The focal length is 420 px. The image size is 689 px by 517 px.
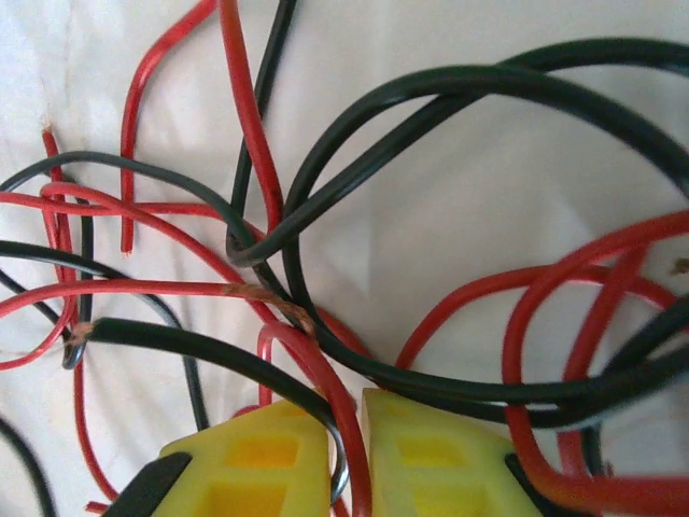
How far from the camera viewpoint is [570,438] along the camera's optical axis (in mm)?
75

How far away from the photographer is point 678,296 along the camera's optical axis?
64mm

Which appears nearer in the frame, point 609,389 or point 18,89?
point 609,389

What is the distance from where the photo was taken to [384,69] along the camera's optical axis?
0.078 metres

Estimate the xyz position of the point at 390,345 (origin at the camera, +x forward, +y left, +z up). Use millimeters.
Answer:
(93, -10, -19)

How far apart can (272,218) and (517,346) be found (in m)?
0.052

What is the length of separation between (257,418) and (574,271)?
6.0cm

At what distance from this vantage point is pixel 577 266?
68 mm

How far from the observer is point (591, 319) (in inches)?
2.74

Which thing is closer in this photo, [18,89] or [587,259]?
[587,259]

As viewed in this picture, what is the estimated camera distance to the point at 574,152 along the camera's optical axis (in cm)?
6.6

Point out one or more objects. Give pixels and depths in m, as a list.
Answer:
- pale table [452,248]: 0.080 m

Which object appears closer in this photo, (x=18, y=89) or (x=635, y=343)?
(x=635, y=343)

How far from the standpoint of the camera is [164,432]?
0.150 metres

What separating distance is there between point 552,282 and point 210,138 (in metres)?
0.083

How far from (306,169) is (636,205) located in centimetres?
5.4

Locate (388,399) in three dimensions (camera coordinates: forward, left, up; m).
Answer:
(0.085, -0.009, -0.028)

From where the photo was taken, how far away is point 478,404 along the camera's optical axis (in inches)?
3.01
